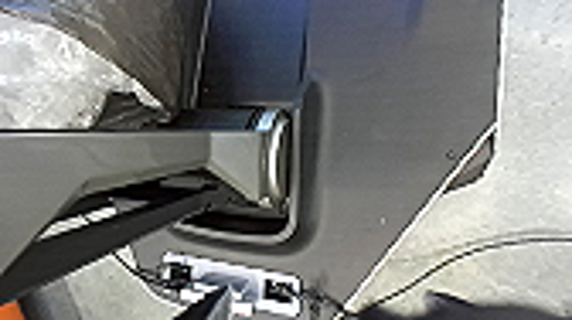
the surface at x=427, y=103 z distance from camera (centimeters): 36
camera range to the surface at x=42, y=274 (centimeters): 14
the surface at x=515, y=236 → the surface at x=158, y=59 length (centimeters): 72
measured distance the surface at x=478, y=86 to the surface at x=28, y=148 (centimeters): 40
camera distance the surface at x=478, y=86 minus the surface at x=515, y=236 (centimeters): -28
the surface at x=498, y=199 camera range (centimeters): 61
